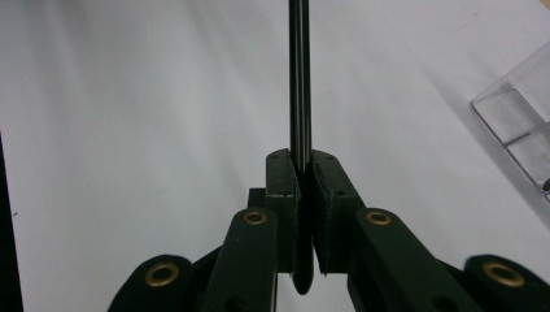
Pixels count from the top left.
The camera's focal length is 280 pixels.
Q: Which of the surface at [327, 50] and the thin dark shaft at [298, 85] is at the front, depth-wise?
A. the thin dark shaft at [298, 85]
B. the surface at [327, 50]
A: A.
Q: Now determine: the surface at [274, 111] or the surface at [424, 30], which is farther from the camera?
A. the surface at [424, 30]
B. the surface at [274, 111]
A: A.
Q: Tell me: the surface at [180, 38] or the surface at [204, 146], which is nearer the camera?
A. the surface at [204, 146]
B. the surface at [180, 38]
A: A.
Q: Estimate the camera's range to the surface at [435, 76].
A. 37.2 centimeters
B. 23.5 centimeters
C. 58.9 centimeters
D. 93.2 centimeters
A: B.
Q: Give the 3D distance separating the thin dark shaft at [298, 85] and the surface at [327, 50].
A. 9.4 centimeters
B. 15.8 centimeters
A: B.
Q: How much distance separates the camera from the surface at [513, 121]?
A. 20.3 centimeters
B. 41.2 centimeters
A: A.
Q: Any idea how far the surface at [435, 76] is from the surface at [180, 38]?
A. 13.2 centimeters
B. 20.7 centimeters
A: B.
Q: Estimate the real-world distance between the surface at [513, 121] and the surface at [274, 111].
A. 17.4 centimeters
B. 82.1 centimeters
C. 48.9 centimeters
D. 29.2 centimeters
A: A.
